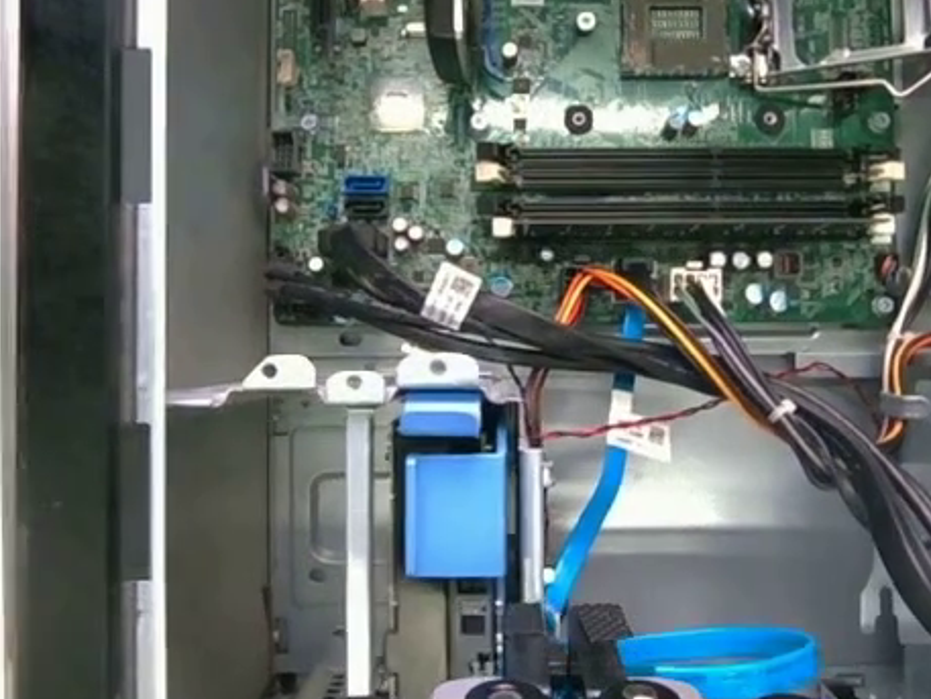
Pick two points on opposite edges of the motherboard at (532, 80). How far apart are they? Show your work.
True size ≈ 23.0 cm
Edges: (274, 80), (883, 80)
Apparent size = 883 − 274 = 609 px
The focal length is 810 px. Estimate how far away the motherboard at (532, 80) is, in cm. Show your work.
Distance = focal length × true size ÷ apparent size = 810 × 23.0 ÷ 609 = 30.6 cm
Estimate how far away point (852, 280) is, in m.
0.315
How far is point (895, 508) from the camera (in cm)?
22.7
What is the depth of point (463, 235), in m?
0.314
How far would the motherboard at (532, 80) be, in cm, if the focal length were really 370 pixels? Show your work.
Distance = focal length × true size ÷ apparent size = 370 × 23.0 ÷ 609 = 14.0 cm
